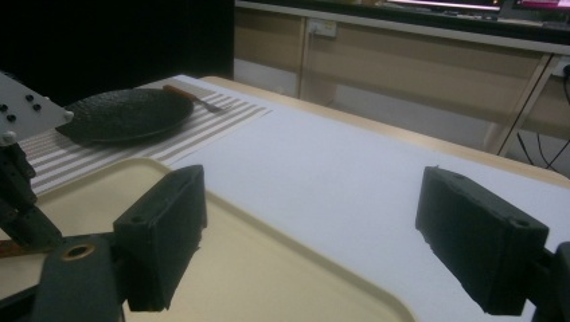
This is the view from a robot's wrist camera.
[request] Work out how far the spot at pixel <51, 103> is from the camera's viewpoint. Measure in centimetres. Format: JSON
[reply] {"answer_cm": 21.0}
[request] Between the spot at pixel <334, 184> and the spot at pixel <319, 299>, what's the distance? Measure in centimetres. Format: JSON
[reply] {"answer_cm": 16.8}
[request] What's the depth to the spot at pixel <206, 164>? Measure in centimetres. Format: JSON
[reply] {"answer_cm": 40.2}
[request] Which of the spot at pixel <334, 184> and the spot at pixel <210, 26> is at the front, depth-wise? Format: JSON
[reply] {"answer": "spot at pixel <334, 184>"}
